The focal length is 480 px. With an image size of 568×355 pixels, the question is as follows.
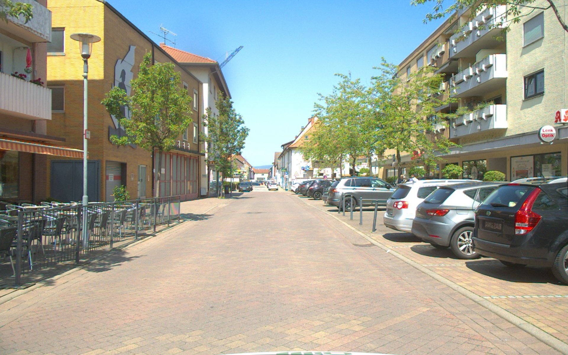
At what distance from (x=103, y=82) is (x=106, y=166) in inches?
158

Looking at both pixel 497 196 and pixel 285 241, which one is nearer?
pixel 497 196

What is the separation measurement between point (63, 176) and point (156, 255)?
1617 centimetres

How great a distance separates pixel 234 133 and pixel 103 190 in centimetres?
1958

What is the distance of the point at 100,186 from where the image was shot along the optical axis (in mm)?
23889

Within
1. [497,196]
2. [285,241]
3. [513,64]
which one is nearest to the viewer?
[497,196]

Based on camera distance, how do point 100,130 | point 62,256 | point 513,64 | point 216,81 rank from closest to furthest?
point 62,256 → point 100,130 → point 513,64 → point 216,81

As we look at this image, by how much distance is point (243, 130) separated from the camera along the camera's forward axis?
4344cm

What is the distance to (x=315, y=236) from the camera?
13.6 m

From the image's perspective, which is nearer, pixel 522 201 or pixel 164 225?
pixel 522 201

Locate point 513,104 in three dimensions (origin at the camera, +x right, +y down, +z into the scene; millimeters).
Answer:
(12382, -3694, 26362)

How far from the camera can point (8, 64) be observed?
1782 centimetres

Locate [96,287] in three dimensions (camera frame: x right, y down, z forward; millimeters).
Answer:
(-2849, 1592, 7085)

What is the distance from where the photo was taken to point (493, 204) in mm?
7586

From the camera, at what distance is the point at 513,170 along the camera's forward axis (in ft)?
86.9

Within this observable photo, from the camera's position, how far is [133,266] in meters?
8.88

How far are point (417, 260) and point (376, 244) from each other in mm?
2875

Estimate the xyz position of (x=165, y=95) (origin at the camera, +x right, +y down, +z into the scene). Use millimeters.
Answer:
(-4721, -2897, 18259)

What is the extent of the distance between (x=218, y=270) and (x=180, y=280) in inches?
35.5

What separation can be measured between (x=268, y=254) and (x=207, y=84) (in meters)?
36.1

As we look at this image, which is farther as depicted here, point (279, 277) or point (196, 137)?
point (196, 137)

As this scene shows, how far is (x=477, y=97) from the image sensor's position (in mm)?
33480

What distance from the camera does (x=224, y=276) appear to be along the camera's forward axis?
7.58 m
